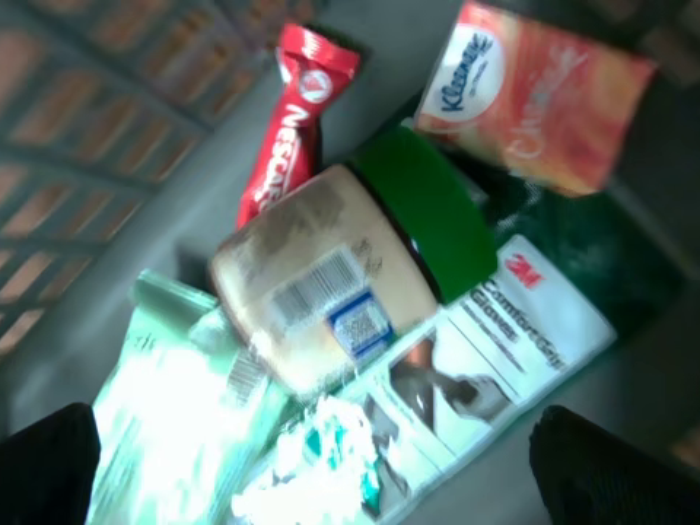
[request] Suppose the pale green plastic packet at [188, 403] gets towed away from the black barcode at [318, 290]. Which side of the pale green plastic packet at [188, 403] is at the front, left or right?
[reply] Left
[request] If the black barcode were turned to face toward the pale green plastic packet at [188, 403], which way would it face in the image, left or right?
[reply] Left
